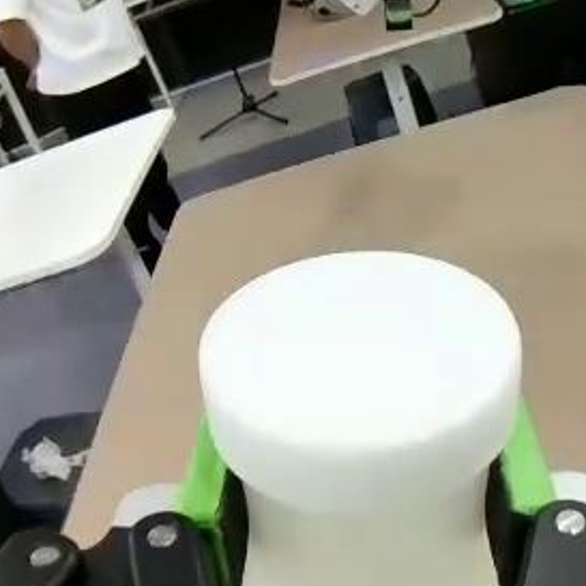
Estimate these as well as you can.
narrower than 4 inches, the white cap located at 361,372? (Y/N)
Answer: Y
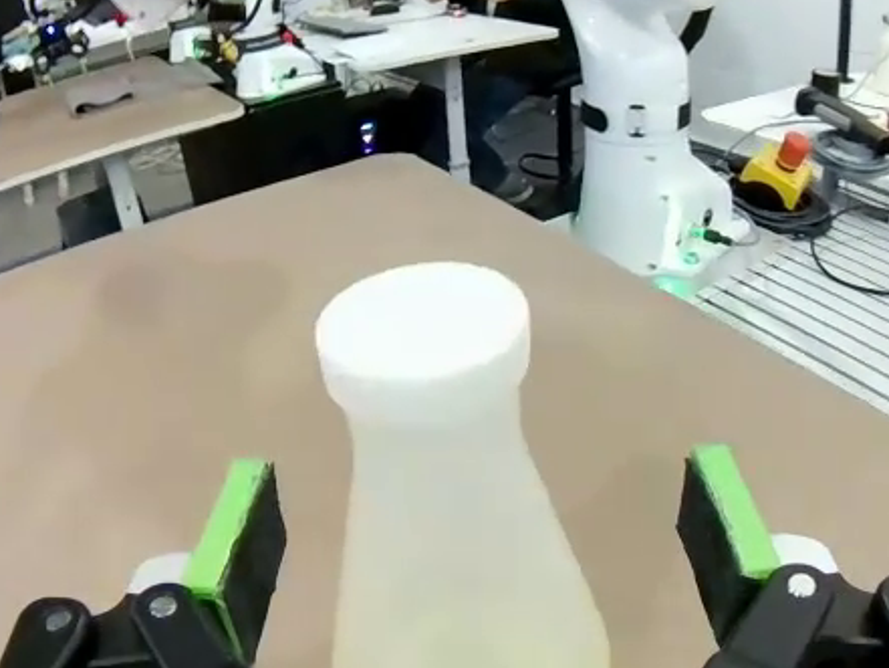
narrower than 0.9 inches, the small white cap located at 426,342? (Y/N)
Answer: N
